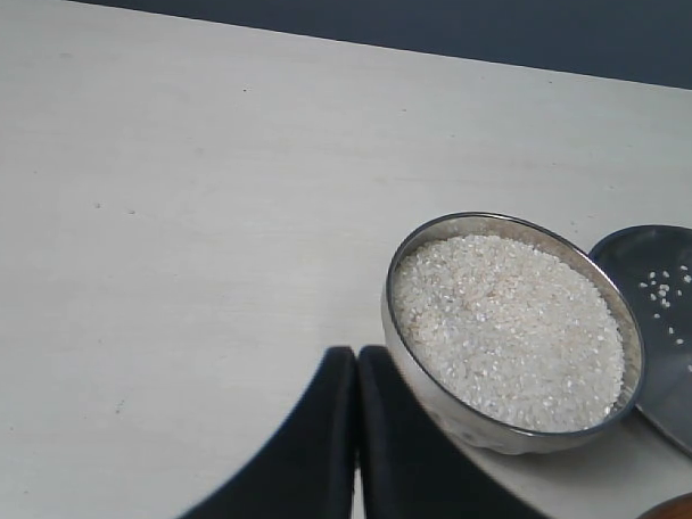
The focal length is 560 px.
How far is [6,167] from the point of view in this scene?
36.1 cm

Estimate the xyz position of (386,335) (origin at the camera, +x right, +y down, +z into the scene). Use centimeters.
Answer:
(2.0, 3.7, 27.5)

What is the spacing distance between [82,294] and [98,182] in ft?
0.290

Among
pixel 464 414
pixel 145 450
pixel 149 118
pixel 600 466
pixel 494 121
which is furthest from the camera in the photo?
pixel 494 121

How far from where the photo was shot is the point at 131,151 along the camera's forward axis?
1.284ft

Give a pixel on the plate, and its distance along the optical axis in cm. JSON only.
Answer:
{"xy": [670, 323], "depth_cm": 38.1}

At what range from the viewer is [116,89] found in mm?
431

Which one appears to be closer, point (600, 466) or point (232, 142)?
point (600, 466)

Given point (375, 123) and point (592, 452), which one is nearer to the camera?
point (592, 452)

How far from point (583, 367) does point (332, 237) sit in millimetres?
172

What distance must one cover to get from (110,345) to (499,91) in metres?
0.413

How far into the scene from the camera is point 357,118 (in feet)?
1.527

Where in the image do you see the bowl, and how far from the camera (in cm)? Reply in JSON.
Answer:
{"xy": [443, 390], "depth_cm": 24.5}

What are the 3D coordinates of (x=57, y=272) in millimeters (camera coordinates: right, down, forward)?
(-163, 7, 320)

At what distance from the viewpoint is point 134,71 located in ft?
1.473

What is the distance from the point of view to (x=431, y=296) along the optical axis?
11.69 inches

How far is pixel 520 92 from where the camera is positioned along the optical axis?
0.540m

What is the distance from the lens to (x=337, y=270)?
35.9cm

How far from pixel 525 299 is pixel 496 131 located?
22.9cm
